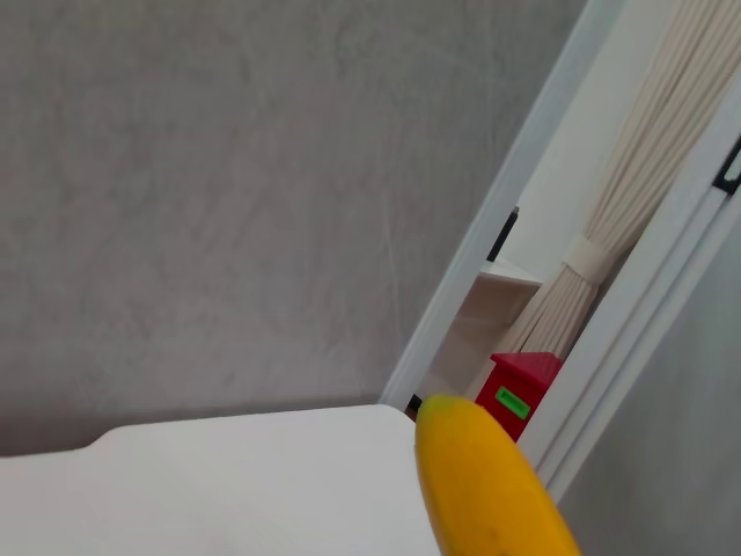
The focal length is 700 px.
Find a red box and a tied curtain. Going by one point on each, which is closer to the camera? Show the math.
Red box: at (521, 388), depth ≈ 168.8 cm
Tied curtain: at (602, 266), depth ≈ 201.3 cm
Compare the depths: 168.8 < 201.3
Answer: red box
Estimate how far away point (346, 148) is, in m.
0.60
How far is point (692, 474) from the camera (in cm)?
150.2
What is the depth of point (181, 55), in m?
0.46
